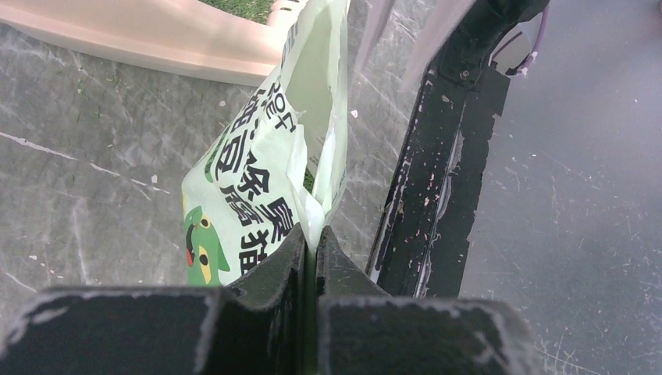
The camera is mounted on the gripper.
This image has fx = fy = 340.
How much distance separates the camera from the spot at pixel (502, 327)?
0.032 m.
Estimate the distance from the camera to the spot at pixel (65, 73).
0.352 m.
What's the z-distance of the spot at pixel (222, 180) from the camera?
0.205 m.
